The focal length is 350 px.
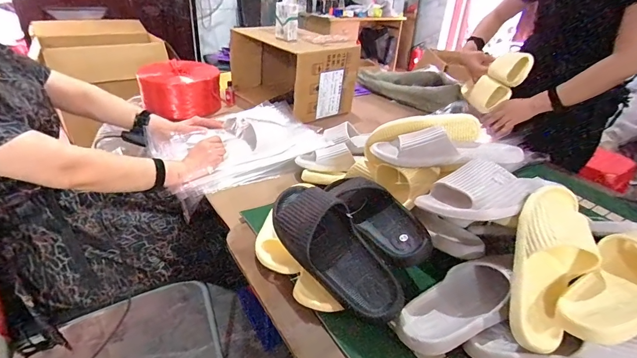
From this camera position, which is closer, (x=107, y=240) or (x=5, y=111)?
(x=5, y=111)

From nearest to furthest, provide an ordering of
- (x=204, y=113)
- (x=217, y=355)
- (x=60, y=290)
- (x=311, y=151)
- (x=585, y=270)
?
(x=585, y=270), (x=60, y=290), (x=311, y=151), (x=217, y=355), (x=204, y=113)

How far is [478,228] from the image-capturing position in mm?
630

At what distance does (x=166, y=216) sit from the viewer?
0.886 metres

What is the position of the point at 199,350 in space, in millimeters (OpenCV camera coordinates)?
(-394, 569, 1167)

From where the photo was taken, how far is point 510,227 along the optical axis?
1.805 feet

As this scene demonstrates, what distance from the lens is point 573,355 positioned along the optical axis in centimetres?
46.2

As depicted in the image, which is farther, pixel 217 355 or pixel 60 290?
pixel 217 355

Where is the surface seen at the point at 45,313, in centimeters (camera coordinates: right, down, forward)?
(-56.4, 27.9, 72.9)

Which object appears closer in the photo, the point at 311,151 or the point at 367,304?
the point at 367,304

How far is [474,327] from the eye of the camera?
490 millimetres

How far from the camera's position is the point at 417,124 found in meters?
0.705

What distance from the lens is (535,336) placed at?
1.533ft

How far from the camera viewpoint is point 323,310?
528mm

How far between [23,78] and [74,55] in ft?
6.008

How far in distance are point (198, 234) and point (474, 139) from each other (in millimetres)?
686

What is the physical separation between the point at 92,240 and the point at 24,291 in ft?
0.504

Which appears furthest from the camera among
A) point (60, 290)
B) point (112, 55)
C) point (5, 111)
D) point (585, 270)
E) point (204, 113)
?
point (112, 55)

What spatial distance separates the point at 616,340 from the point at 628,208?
2.756ft

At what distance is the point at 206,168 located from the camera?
2.692 ft

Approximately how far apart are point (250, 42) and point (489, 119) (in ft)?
2.881

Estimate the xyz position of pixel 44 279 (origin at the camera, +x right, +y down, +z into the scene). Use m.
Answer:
(-0.562, 0.206, 0.721)

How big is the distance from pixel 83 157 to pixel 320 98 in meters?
0.714
